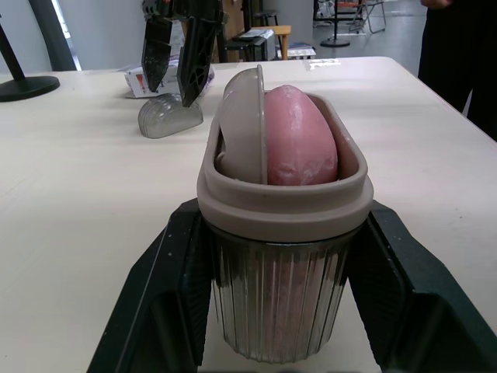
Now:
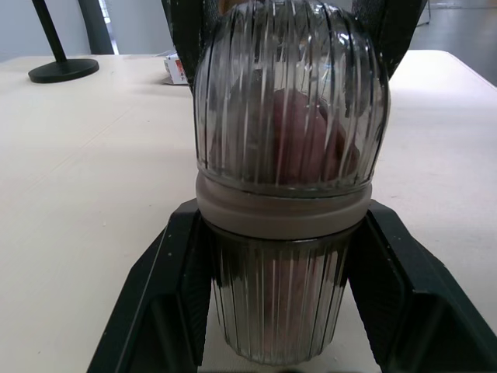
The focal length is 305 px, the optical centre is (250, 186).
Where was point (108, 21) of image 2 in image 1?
[68, 36]
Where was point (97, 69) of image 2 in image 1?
[58, 86]
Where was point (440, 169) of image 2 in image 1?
[382, 163]
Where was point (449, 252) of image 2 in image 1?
hidden
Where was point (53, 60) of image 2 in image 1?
[11, 78]
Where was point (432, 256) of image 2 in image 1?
on the gripper
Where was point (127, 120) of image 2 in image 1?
[90, 135]
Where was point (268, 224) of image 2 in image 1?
moved
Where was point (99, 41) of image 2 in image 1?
[60, 57]
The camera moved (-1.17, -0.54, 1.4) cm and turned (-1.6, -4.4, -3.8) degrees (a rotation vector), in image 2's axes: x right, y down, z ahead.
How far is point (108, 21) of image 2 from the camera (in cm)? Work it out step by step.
Match in image 1: (68, 36)
Lens distortion: small
Without the rotation = (68, 36) rotated by (1.6, 4.4, 3.8) degrees = (106, 21)
Shift in x = 106 - 108 = -2 px, too small to triangulate
Estimated depth: about 86.5 cm
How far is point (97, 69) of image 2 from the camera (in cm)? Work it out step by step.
Match in image 1: (58, 86)
Lens distortion: small
Without the rotation = (58, 86) rotated by (1.6, 4.4, 3.8) degrees = (95, 70)
Shift in x = 95 - 97 = -2 px, too small to triangulate
Estimated depth: about 47.3 cm
